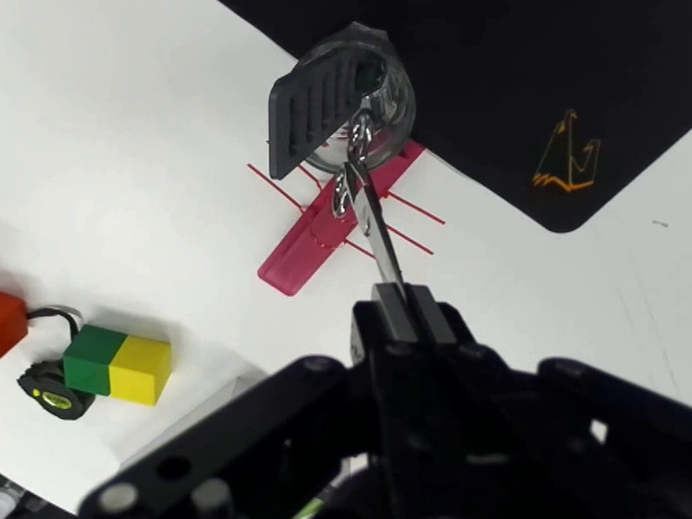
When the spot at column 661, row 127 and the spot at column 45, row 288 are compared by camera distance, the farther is the spot at column 45, row 288.
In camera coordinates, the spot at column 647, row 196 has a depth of 476 mm.
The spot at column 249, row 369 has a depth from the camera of 618 mm.
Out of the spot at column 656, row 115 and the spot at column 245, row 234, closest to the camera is the spot at column 656, row 115.
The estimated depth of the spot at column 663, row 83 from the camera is 427 mm.
